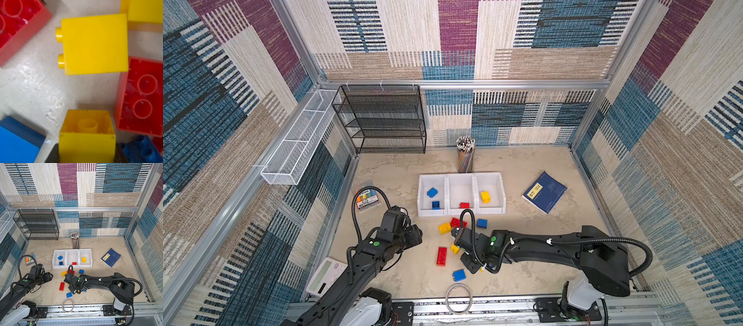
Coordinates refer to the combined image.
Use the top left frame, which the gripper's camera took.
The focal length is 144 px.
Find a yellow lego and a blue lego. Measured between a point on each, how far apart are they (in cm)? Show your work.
Yellow lego: at (86, 158), depth ≈ 8.1 cm
Blue lego: at (14, 146), depth ≈ 11.4 cm
Gap across the image ≈ 5.8 cm
Depth gap = 11.4 − 8.1 = 3.3 cm
Distance = √(gap across the image² + depth gap²) = √(5.8² + 3.3²) = 6.7 cm
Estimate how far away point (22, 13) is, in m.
0.098
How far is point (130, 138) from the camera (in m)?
0.124
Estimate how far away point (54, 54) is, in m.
0.119
